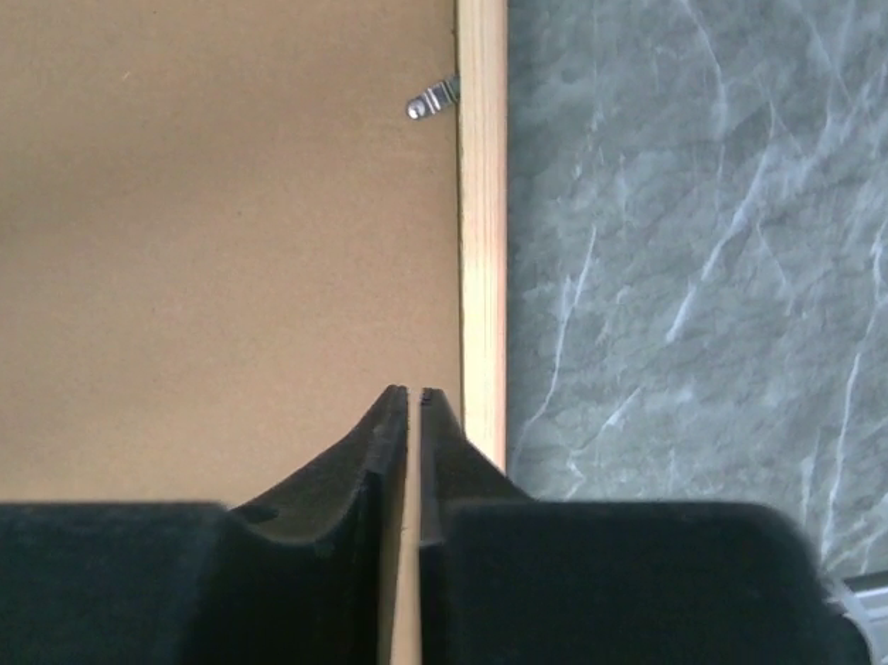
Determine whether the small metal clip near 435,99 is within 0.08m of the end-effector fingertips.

no

